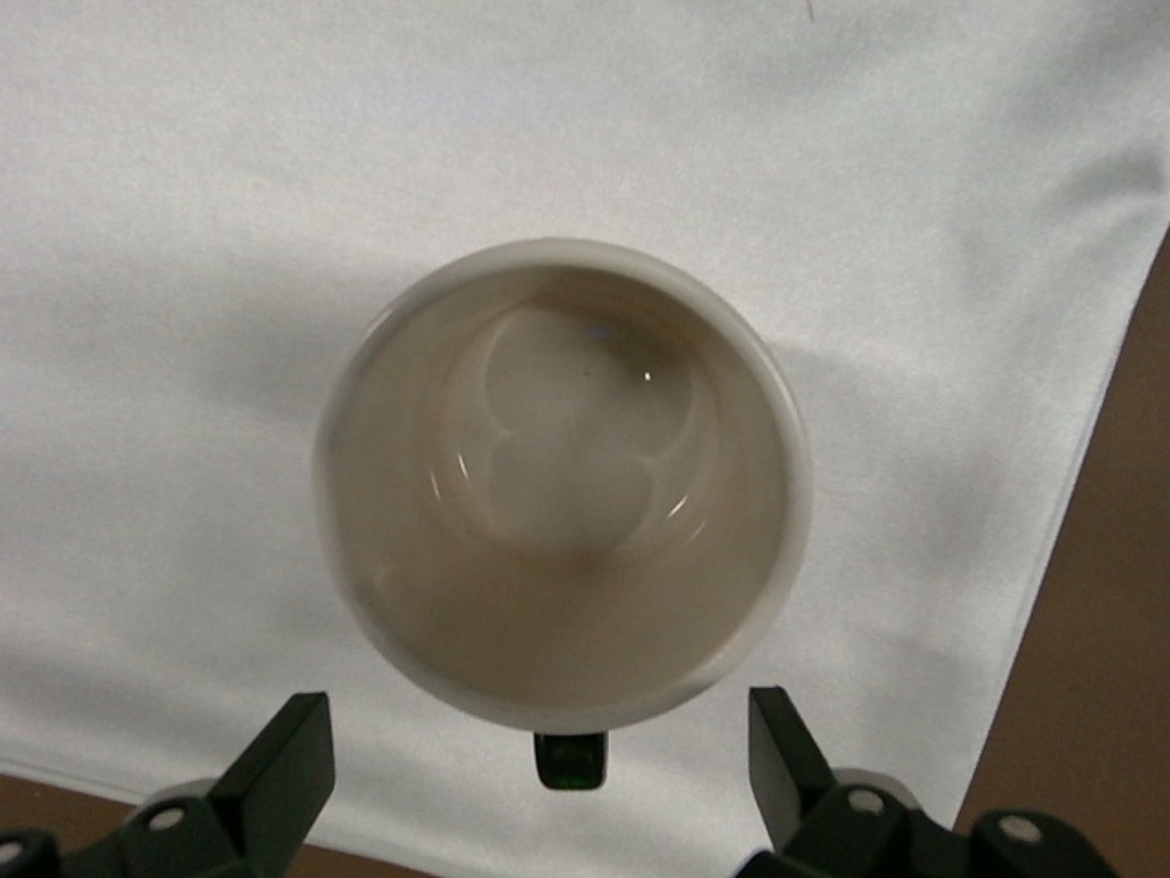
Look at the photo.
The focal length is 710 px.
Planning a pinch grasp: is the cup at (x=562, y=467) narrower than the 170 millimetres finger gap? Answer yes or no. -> yes
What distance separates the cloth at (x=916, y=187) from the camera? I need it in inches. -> 7.7 inches
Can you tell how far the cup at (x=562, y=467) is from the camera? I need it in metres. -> 0.210 metres
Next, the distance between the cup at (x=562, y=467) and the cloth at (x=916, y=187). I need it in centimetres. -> 12.8 centimetres
